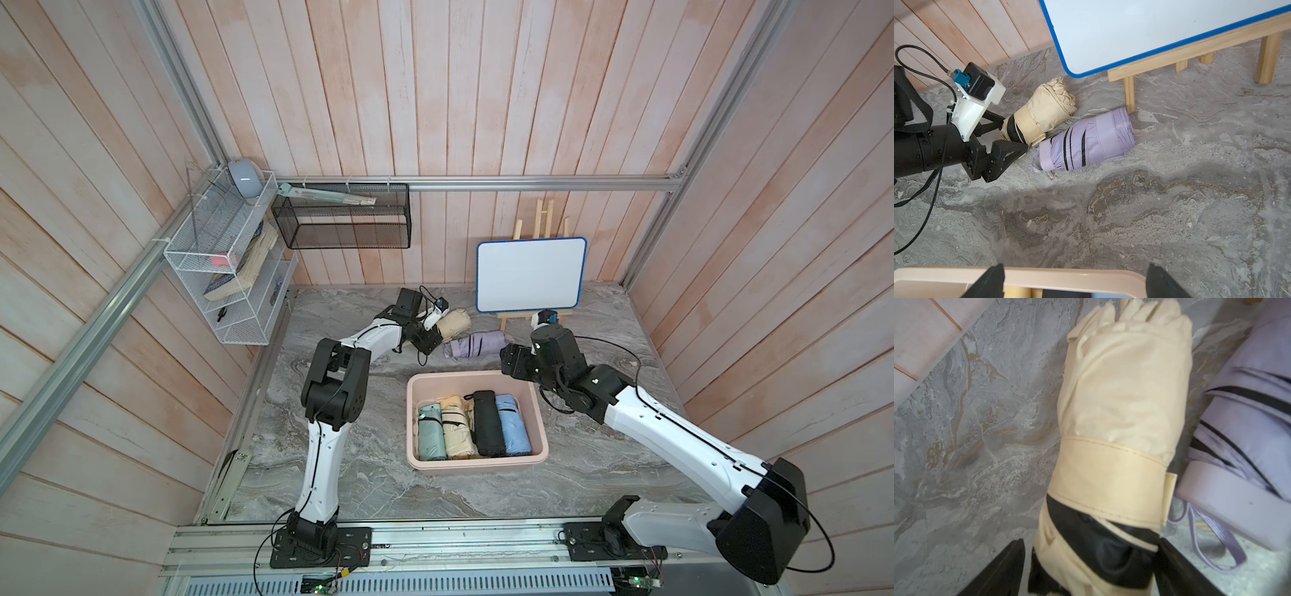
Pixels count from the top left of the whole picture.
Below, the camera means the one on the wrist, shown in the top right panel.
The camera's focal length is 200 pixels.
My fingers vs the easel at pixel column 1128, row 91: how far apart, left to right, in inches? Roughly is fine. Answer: 3 inches right.
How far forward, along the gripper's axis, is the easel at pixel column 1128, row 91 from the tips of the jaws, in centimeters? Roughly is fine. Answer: Approx. 26 centimeters.
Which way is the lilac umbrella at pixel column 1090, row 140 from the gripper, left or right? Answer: Right.
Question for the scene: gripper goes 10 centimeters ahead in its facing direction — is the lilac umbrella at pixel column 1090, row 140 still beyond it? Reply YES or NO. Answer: YES.
